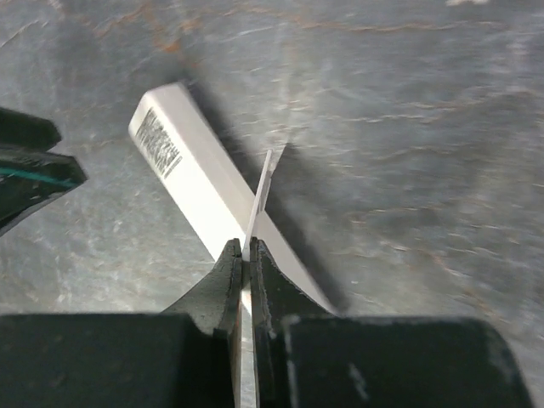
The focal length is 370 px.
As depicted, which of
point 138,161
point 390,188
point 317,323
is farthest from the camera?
point 138,161

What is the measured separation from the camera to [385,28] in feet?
0.486

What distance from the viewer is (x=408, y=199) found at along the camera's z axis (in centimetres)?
16.3

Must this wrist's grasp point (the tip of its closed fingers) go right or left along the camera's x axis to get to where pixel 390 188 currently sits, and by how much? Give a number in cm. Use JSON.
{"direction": "right", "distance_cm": 6.2}

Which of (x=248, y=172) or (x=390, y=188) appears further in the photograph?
(x=248, y=172)

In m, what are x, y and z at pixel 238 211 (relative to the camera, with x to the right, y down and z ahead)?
(-0.016, 0.003, 0.167)

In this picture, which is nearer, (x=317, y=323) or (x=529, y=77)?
(x=317, y=323)

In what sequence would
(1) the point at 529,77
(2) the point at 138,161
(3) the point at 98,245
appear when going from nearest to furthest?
(1) the point at 529,77 < (2) the point at 138,161 < (3) the point at 98,245

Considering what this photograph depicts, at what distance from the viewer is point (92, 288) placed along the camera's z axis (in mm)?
265

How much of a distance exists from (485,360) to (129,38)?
0.214 meters

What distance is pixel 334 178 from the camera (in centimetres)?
17.3

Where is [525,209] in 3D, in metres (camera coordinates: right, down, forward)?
(0.098, 0.002, 0.147)

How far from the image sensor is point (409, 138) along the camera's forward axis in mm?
156

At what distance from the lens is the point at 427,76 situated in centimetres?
14.7

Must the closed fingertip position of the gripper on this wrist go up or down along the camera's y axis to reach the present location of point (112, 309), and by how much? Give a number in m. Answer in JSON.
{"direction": "down", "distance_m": 0.060}

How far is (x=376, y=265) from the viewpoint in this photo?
0.579 ft

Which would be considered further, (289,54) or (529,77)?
(289,54)

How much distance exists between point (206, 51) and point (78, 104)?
98mm

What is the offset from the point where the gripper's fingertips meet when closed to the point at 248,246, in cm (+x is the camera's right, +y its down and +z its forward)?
(0.2, -0.2, -1.5)

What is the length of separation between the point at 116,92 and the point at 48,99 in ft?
0.200

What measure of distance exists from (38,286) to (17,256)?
0.031 meters

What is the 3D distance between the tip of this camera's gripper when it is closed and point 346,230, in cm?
5.4

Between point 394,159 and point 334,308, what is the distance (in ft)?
0.270

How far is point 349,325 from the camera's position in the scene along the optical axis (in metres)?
0.034

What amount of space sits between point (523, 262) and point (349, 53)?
0.361 feet

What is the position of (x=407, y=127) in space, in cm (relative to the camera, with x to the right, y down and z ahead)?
(5.6, -3.1, 15.5)

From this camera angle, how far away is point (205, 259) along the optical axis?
0.707 ft
